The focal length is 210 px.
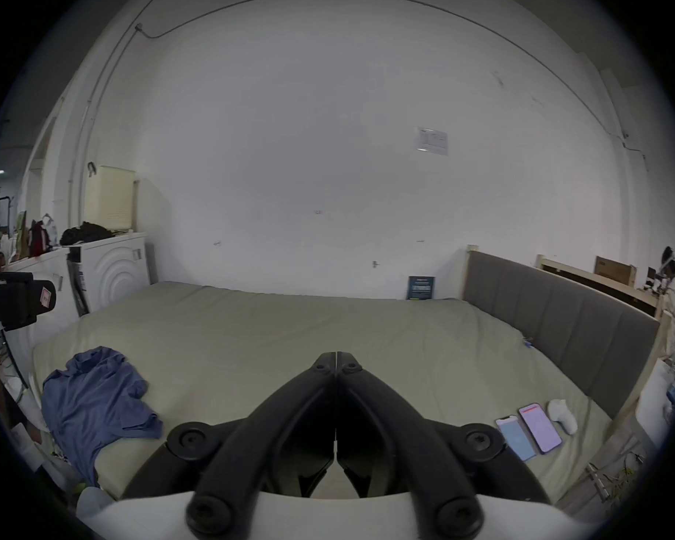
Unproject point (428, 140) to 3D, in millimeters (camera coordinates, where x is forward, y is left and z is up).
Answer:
(1037, -556, 791)

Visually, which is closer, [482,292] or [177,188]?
[482,292]

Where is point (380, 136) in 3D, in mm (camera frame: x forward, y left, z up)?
(1039, -254, 774)

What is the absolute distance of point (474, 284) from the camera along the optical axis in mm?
1024

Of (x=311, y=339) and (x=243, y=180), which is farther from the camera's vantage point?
(x=243, y=180)

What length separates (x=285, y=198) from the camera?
1.123 metres

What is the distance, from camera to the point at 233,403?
1.278 ft

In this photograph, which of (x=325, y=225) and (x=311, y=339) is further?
(x=325, y=225)

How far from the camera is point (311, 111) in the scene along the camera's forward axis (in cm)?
99.8

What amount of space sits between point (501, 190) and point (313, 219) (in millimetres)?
1309

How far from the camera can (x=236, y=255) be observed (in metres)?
1.197

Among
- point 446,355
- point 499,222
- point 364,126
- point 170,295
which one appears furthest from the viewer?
point 499,222

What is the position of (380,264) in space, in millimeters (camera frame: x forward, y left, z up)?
(1213, -256, 31)

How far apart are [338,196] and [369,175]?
217 mm

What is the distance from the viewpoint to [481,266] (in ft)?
3.196

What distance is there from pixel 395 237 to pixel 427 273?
308 millimetres

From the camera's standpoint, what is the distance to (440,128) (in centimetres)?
101.4

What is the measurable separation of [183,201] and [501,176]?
220.0 cm

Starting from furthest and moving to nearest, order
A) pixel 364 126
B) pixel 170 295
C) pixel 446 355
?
pixel 364 126
pixel 170 295
pixel 446 355

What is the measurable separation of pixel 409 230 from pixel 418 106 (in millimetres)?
818

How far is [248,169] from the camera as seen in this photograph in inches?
42.43

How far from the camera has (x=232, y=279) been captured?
4.039 ft

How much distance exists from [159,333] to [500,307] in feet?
4.788
